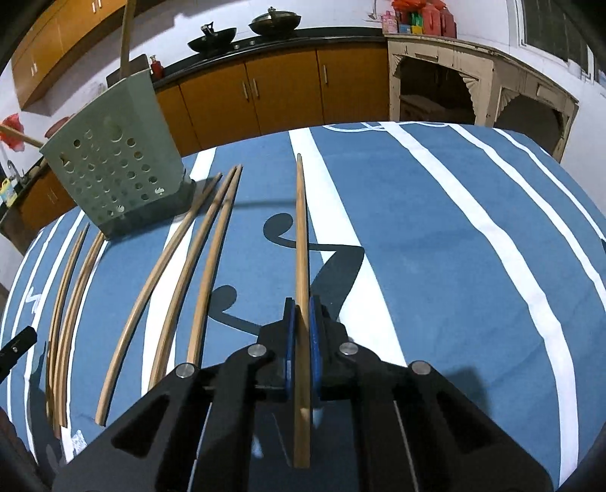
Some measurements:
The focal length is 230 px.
### Need depth of point (490, 309) from the camera. Give it in mm. A rough figure will do. Digits only.
111

### Estimate how far from the lens point (474, 230) is. Give it in mm. A rough figure will do. Digits only.
154

### From the camera's point of view, is point (391, 176) more than 140 mm away? Write 1 for yes and 0 for no.
1

### Less than 2000 mm from the camera: is that where point (181, 127) is? Write 1 for yes and 0 for no.
1

